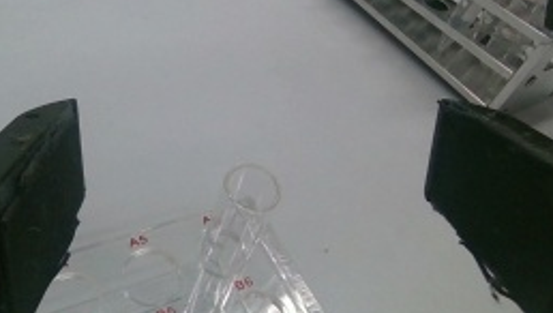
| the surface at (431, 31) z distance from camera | 38 cm |
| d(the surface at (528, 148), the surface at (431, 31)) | 32 cm |
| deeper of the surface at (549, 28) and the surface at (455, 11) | The surface at (455, 11) |
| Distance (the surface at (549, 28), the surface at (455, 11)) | 7 cm |
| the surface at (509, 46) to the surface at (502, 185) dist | 28 cm |
